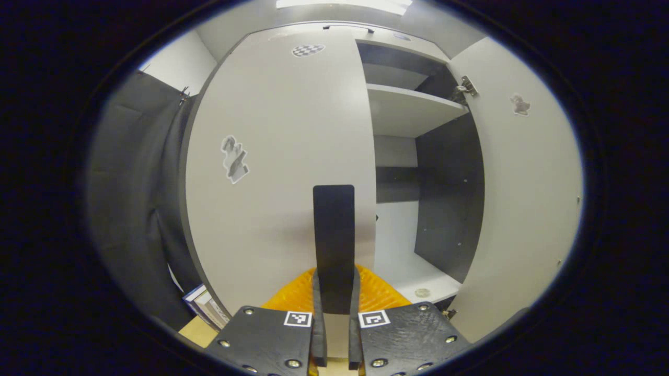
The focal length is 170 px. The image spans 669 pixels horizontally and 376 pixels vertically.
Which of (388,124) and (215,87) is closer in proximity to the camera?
(215,87)

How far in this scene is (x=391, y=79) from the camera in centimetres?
37.8

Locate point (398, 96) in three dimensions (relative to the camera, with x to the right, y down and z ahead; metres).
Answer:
(0.118, -0.195, 0.242)

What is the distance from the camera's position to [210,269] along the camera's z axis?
17.5 cm

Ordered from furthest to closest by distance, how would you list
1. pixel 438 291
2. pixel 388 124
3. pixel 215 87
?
1. pixel 388 124
2. pixel 438 291
3. pixel 215 87

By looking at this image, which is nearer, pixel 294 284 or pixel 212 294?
pixel 294 284

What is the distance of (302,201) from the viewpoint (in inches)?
6.92

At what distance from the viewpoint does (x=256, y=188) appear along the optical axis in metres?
0.174

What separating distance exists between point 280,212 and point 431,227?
1.429 feet

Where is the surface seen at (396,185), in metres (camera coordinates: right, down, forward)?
(0.192, -0.020, 0.483)

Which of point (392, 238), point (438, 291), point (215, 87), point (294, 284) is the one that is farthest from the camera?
point (392, 238)

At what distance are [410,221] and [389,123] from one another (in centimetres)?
34.9

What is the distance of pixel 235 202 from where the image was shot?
0.570 ft

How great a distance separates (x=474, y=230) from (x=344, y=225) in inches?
12.67

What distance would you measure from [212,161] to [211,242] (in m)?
0.124

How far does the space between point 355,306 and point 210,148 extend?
243 mm

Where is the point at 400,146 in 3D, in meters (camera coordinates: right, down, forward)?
(0.209, -0.158, 0.478)

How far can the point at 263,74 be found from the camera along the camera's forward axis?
17.1 cm

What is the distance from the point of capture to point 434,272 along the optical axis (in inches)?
13.79

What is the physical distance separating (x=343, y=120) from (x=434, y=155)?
1.143ft

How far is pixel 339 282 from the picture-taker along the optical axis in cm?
12.3

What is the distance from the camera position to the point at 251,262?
17.7 centimetres

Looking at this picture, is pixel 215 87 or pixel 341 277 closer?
pixel 341 277
